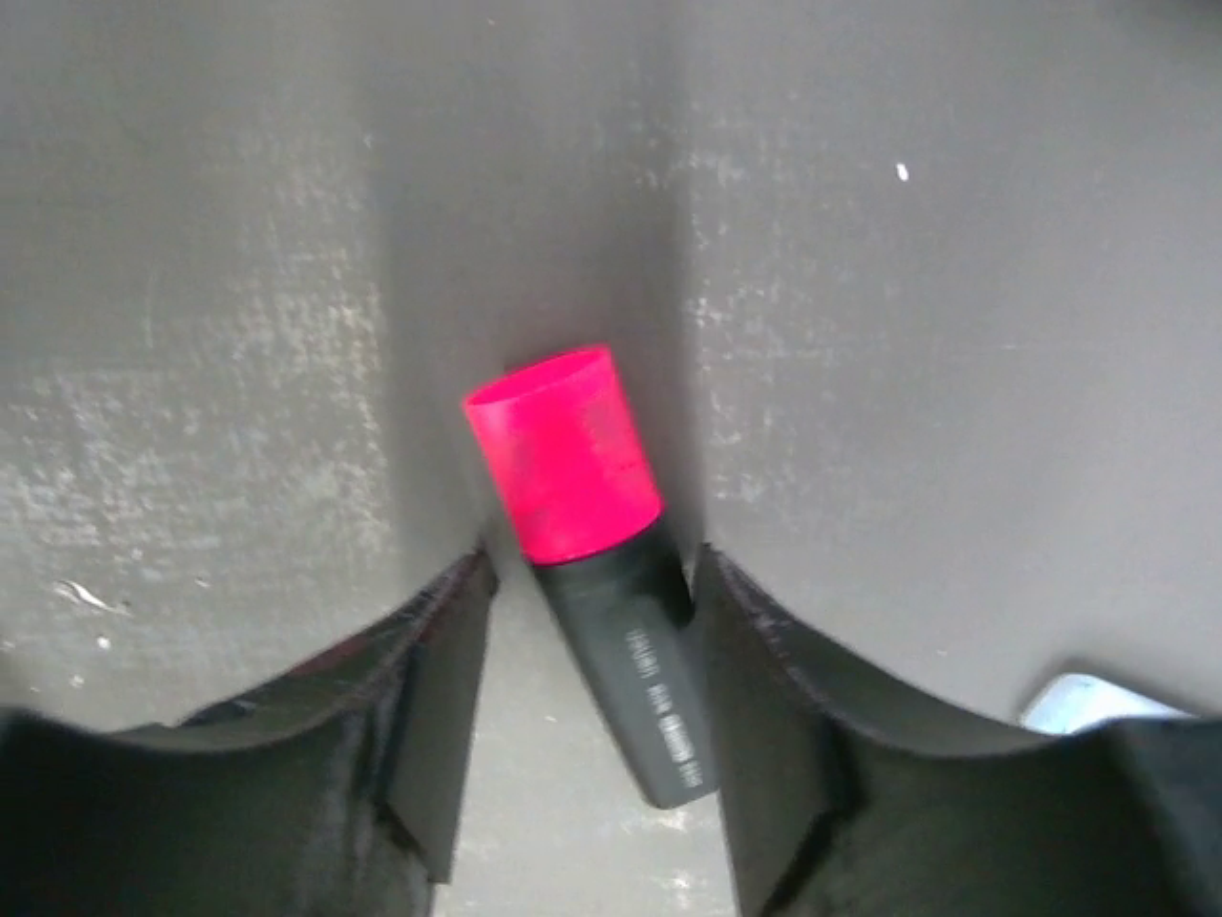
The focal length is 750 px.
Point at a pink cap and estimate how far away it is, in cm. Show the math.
Position in the image: (554, 428)
Endpoints: (531, 365), (600, 549)
Apparent size = √((600 − 531)² + (549 − 365)²) = 197 px
True size ≈ 3.5 cm
Depth = focal length × true size / apparent size = 750 × 3.5 / 197 = 13.3 cm
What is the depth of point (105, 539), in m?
0.140
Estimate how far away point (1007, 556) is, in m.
0.166
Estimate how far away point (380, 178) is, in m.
0.120
